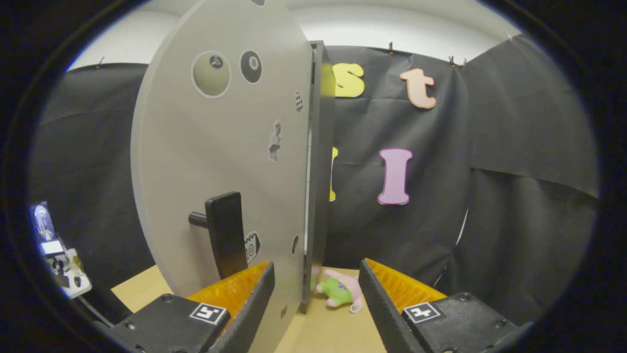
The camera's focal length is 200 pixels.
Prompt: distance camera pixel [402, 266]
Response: About 93.7 centimetres from the camera.

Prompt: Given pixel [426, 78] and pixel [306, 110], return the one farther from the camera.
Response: Probably pixel [426, 78].

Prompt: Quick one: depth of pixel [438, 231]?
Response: 86.7 centimetres or so.

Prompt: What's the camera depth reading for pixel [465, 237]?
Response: The camera is 76.6 centimetres from pixel [465, 237].

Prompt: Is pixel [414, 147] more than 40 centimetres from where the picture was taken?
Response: yes

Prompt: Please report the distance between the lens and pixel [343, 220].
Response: 96.0 centimetres, roughly.

